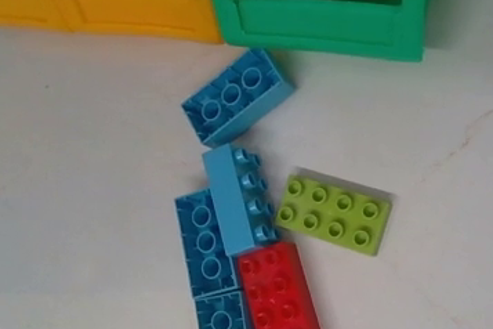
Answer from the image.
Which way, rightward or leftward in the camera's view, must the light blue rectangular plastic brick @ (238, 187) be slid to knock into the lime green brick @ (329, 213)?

rightward

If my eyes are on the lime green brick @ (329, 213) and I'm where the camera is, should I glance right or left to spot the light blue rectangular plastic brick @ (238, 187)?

left

